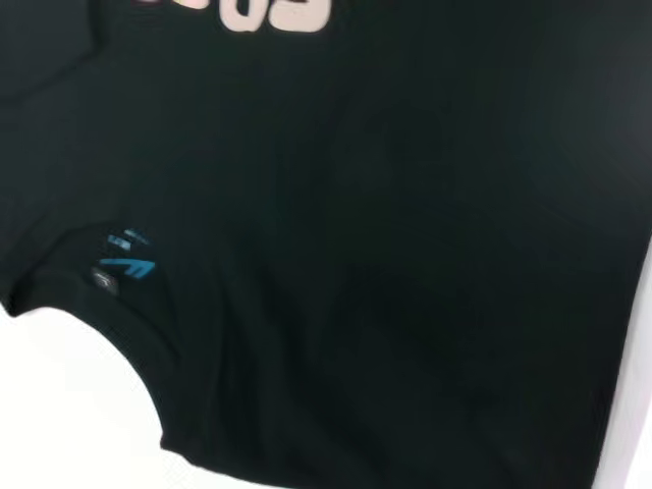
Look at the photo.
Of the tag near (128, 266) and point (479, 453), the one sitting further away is the tag near (128, 266).
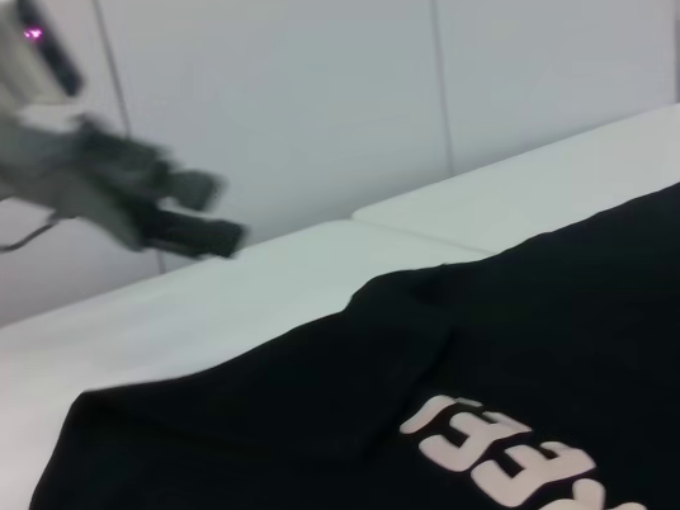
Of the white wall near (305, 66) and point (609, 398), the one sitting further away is the white wall near (305, 66).
